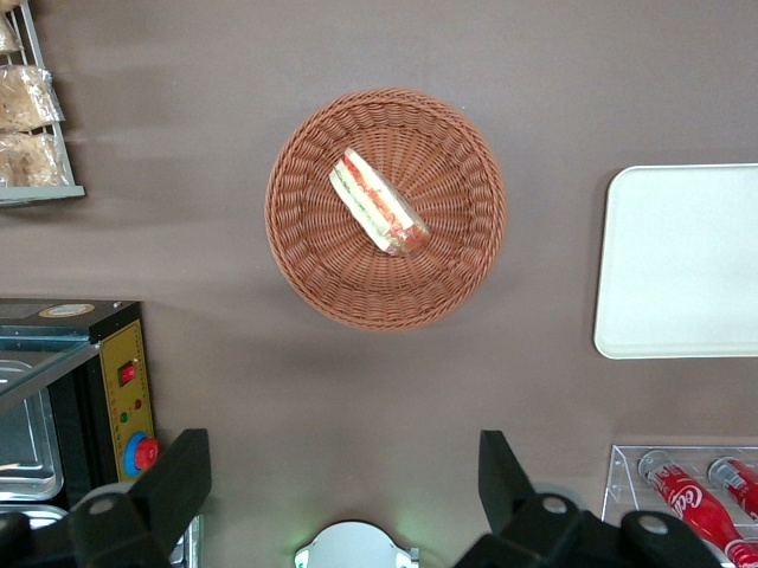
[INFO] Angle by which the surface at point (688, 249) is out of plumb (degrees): 90 degrees
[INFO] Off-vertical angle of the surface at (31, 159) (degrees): 70 degrees
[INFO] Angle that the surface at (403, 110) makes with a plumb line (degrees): 27 degrees
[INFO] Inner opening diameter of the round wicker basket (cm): 27.3 centimetres
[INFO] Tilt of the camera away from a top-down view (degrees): 14 degrees
